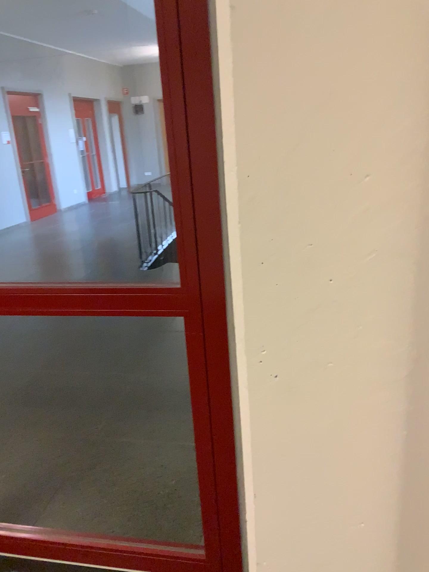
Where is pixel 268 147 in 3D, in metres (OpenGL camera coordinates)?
(0.07, 0.17, -0.60)

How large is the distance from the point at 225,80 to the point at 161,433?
2219 millimetres

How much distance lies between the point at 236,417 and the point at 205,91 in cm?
78

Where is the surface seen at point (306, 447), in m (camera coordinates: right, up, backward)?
(0.14, -0.25, -0.72)

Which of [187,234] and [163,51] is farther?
[187,234]

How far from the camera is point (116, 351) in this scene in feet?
11.5

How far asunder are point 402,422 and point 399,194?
1.08 ft

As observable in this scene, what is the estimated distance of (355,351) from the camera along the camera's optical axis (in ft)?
2.18

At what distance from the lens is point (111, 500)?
2.08m

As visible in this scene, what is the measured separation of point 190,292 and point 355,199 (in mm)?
806

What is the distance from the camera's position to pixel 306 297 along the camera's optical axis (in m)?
0.65

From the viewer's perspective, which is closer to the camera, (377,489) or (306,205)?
(306,205)

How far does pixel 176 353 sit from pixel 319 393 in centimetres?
283

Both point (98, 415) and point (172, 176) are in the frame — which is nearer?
point (172, 176)

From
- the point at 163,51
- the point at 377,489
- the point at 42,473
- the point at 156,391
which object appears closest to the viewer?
the point at 377,489

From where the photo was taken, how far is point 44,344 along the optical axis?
3.69 metres

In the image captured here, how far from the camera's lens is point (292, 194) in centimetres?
61

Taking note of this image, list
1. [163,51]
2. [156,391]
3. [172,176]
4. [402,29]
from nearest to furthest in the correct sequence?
[402,29] → [163,51] → [172,176] → [156,391]

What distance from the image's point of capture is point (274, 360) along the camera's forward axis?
69 cm

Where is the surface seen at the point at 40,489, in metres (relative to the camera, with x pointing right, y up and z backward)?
(-0.79, -0.96, -2.18)

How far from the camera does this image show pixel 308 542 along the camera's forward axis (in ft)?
2.57

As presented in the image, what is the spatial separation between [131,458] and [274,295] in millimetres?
1954

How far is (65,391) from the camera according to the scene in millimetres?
3004
